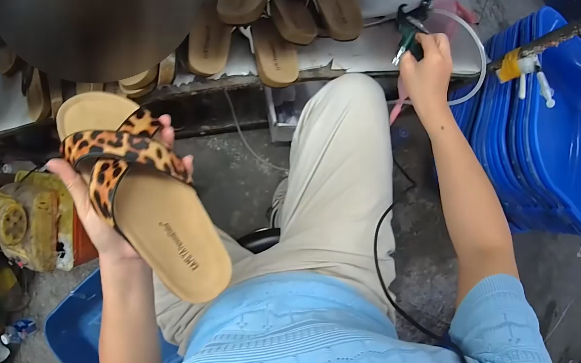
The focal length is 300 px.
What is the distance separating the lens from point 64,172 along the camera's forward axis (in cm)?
20.4

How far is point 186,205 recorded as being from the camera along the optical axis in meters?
0.271

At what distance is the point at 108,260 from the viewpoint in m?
0.251

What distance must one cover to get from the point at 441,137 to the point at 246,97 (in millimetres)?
642

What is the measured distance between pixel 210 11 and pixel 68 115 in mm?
326

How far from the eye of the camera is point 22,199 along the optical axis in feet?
1.636

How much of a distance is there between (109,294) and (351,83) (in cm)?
47.0

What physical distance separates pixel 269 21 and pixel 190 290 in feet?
1.461

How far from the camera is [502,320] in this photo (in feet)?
0.681

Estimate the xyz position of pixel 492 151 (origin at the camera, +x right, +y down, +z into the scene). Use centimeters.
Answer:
(49.7, -7.1, 61.9)

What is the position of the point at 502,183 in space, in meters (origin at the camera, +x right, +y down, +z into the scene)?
(0.535, 0.008, 0.627)

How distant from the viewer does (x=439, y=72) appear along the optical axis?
351mm

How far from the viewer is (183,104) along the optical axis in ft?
2.620

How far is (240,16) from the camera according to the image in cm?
39.4

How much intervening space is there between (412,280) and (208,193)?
0.807m

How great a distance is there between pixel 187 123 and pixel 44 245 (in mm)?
541

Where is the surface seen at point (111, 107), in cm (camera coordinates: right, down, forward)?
(-17.2, -7.0, 24.7)

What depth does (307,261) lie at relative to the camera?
44.0 cm

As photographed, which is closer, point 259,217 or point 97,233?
point 97,233
